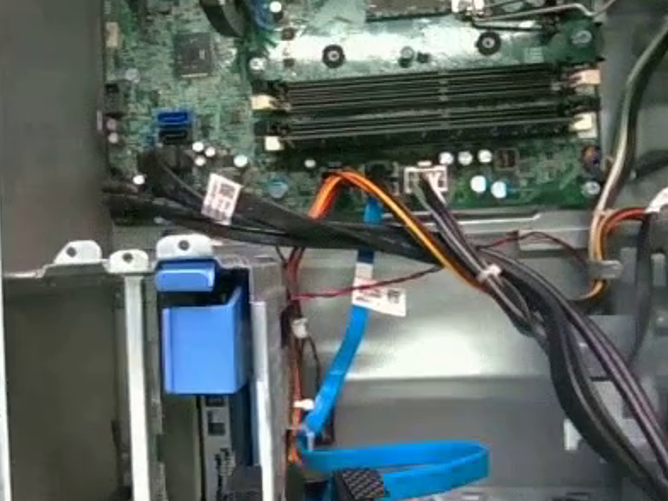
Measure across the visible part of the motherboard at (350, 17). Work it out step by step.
Real size ≈ 24.9 cm
Endpoints: (104, 17), (600, 17)
Size in the image = 600 - 104 = 496 px
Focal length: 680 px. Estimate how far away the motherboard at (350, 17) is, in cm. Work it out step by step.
Depth = focal length × real size / size in the image = 680 × 24.9 / 496 = 34.1 cm
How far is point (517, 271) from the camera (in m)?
0.28
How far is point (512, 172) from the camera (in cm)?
32.4
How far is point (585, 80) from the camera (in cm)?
30.4
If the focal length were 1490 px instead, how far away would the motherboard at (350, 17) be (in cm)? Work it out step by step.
Depth = focal length × real size / size in the image = 1490 × 24.9 / 496 = 74.8 cm
